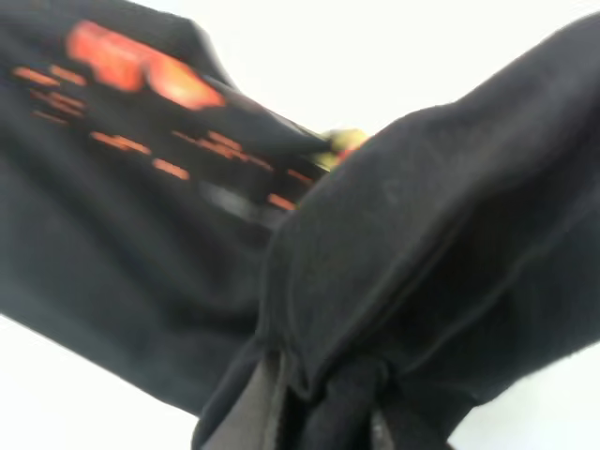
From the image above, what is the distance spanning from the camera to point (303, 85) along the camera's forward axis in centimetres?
29.2

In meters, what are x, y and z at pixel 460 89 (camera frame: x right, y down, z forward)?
(0.079, -0.068, 0.287)

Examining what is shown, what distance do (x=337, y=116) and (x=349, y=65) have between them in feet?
0.090

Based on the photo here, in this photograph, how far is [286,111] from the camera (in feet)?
0.954

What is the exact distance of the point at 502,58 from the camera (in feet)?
0.937

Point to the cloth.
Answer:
(403,244)

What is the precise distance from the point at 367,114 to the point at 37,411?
219 millimetres

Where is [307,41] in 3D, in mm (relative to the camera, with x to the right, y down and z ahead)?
(2, -95, 295)

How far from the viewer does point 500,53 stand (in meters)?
0.286

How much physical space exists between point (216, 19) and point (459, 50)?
125 mm

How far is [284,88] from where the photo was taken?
29.3 cm

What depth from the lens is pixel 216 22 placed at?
0.970ft

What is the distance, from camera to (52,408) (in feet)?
0.921

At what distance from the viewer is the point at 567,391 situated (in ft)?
0.891

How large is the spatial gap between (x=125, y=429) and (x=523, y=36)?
0.273m
